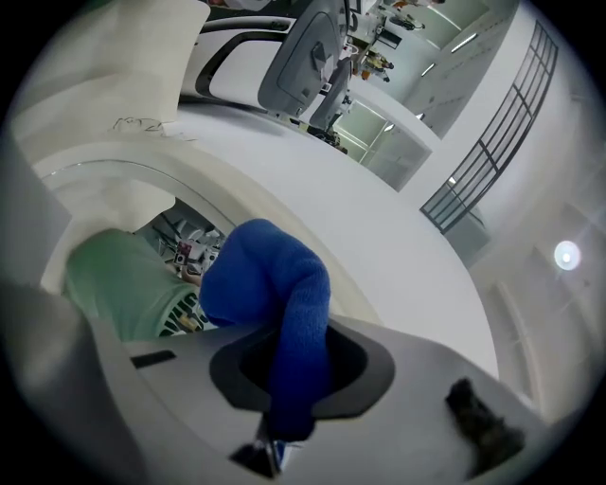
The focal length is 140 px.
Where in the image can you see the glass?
(124, 285)

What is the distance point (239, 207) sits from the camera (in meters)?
0.134

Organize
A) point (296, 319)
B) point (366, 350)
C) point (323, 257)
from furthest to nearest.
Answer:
point (323, 257) > point (296, 319) > point (366, 350)

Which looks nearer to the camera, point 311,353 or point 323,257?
point 311,353

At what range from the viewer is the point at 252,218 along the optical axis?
0.131 metres

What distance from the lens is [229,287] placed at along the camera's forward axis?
0.340 feet

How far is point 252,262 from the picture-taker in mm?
105

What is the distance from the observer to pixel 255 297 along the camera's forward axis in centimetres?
10.3

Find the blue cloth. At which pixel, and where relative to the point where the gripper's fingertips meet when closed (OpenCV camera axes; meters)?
(270, 285), offset (-0.019, -0.021, -0.004)

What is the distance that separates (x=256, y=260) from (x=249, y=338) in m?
0.054

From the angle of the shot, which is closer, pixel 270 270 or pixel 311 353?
pixel 311 353

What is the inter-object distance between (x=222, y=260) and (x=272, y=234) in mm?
46

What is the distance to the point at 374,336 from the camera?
0.219ft

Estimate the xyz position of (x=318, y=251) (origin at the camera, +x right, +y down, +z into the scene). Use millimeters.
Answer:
(12, 8, 132)

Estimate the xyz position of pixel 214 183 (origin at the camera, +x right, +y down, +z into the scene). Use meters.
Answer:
(-0.100, -0.066, 0.135)

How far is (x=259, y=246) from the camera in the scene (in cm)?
10.6

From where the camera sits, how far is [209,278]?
0.341 feet

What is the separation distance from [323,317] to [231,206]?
0.132 metres
